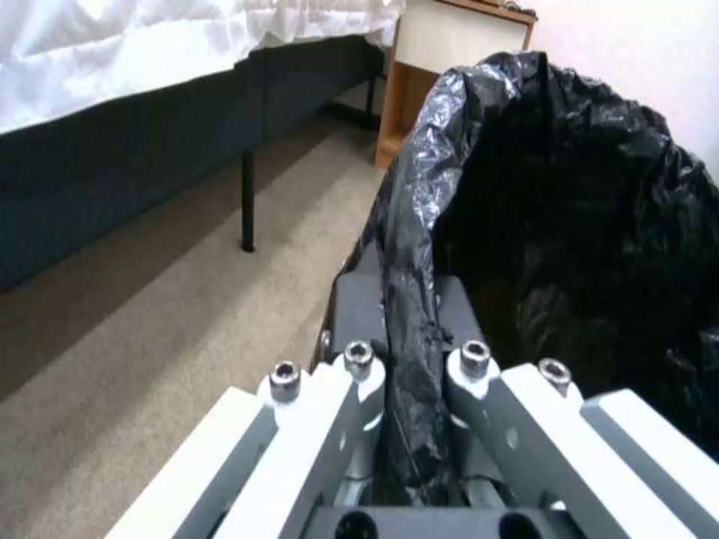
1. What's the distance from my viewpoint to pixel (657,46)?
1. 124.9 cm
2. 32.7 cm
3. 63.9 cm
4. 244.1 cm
1
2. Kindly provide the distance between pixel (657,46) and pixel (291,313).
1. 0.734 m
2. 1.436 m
2
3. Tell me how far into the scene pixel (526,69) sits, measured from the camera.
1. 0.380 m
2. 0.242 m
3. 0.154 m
3
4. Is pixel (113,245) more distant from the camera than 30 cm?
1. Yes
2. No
1
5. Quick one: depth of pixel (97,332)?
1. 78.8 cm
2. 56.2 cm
2
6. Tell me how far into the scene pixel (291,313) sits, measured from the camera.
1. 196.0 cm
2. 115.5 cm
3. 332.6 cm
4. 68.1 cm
4
